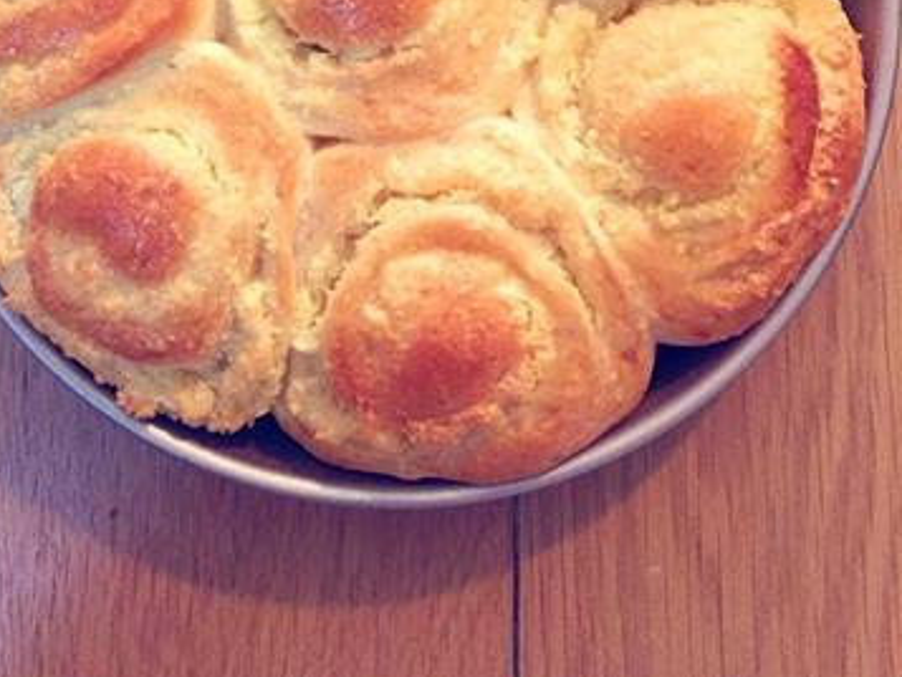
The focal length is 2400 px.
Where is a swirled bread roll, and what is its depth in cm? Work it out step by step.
Pixel: (155, 236)
Endpoints: (94, 104), (236, 428)
Size in pixels = sqrt((236 - 94)**2 + (428 - 104)**2) = 354 px
Real size ~ 8.1 cm
Depth = focal length * real size / size in pixels = 2400 * 8.1 / 354 = 54.9 cm
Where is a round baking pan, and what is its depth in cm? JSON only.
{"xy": [675, 367], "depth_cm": 57.4}
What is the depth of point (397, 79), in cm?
54.8
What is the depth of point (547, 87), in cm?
55.2
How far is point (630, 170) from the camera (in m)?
0.546
